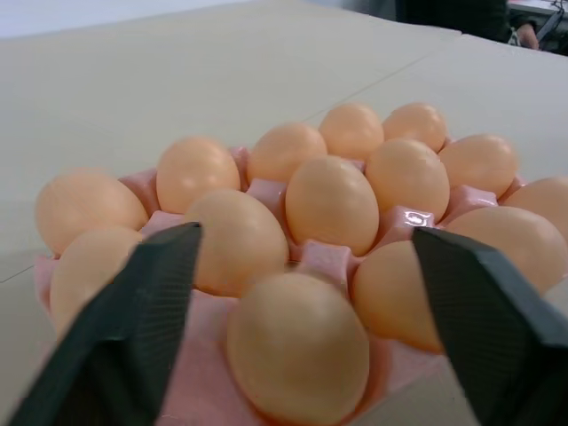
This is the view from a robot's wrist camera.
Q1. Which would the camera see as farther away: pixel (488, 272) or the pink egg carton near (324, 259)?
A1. The pink egg carton near (324, 259).

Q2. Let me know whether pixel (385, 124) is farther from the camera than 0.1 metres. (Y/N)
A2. Y.

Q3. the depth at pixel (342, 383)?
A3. Around 0.089 metres.

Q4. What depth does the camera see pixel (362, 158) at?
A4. Around 0.181 metres.

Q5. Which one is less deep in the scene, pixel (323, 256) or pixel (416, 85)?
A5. Pixel (323, 256).

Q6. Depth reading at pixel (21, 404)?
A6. Around 0.052 metres.

